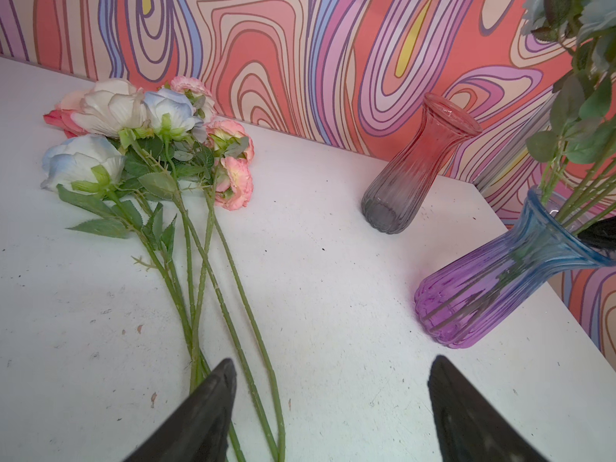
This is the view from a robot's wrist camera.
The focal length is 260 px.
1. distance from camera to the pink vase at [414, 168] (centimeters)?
40.3 centimeters
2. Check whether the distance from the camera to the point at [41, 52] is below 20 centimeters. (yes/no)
No
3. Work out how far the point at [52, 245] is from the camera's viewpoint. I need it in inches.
11.6 inches
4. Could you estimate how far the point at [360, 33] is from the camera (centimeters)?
50.2 centimeters
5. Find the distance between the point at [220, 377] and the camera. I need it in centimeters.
8.5 centimeters
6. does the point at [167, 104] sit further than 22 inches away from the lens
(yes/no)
No
